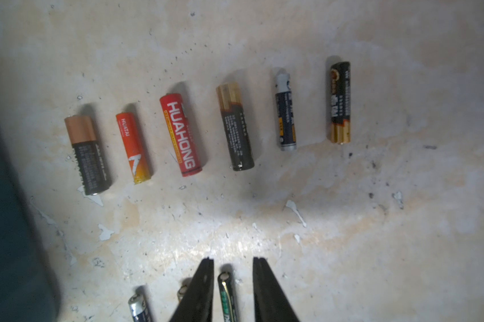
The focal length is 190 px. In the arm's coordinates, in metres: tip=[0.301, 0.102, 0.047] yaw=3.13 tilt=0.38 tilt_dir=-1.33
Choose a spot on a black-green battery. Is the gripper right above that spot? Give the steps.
Black-green battery: at (225, 277)
Spot straight below the gripper: (237, 234)
Gap right in the picture ≈ -0.008 m
Gap up in the picture ≈ -0.028 m
Picture right, in the arm's axes = (cos(yaw), sin(yaw)) = (cos(3.13), sin(3.13)) = (-1.000, 0.012)
Picture up, in the arm's axes = (-sin(yaw), cos(yaw)) = (-0.012, -1.000)
Move = gap right × picture right + gap up × picture up = -0.008 × (-1.000, 0.012) + (-0.028) × (-0.012, -1.000) = (0.008, 0.028) m
Goal = tip + move = (0.301, 0.102) + (0.008, 0.028) = (0.309, 0.130) m
Length of the move = √(0.008² + 0.028²) = 0.029 m
Lined up (within 0.02 m)? 0.029 ≥ 0.02, so no
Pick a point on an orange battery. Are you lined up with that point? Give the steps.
Orange battery: at (126, 118)
Spot straight below the gripper: (237, 234)
Gap right in the picture ≈ -0.070 m
Gap up in the picture ≈ 0.072 m
Picture right, in the arm's axes = (cos(yaw), sin(yaw)) = (cos(3.13), sin(3.13)) = (-1.000, 0.012)
Picture up, in the arm's axes = (-sin(yaw), cos(yaw)) = (-0.012, -1.000)
Move = gap right × picture right + gap up × picture up = -0.070 × (-1.000, 0.012) + 0.072 × (-0.012, -1.000) = (0.069, -0.073) m
Goal = tip + move = (0.301, 0.102) + (0.069, -0.073) = (0.370, 0.029) m
Length of the move = √(0.069² + (-0.073)²) = 0.100 m
Lined up (within 0.02 m)? 0.100 ≥ 0.02, so no
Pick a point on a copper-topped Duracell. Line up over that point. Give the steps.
Copper-topped Duracell: at (80, 130)
Spot straight below the gripper: (237, 234)
Gap right in the picture ≈ -0.099 m
Gap up in the picture ≈ 0.066 m
Picture right, in the arm's axes = (cos(yaw), sin(yaw)) = (cos(3.13), sin(3.13)) = (-1.000, 0.012)
Picture up, in the arm's axes = (-sin(yaw), cos(yaw)) = (-0.012, -1.000)
Move = gap right × picture right + gap up × picture up = -0.099 × (-1.000, 0.012) + 0.066 × (-0.012, -1.000) = (0.098, -0.067) m
Goal = tip + move = (0.301, 0.102) + (0.098, -0.067) = (0.399, 0.035) m
Length of the move = √(0.098² + (-0.067)²) = 0.119 m
Already lined up (within 0.02 m)? 0.119 ≥ 0.02, so no
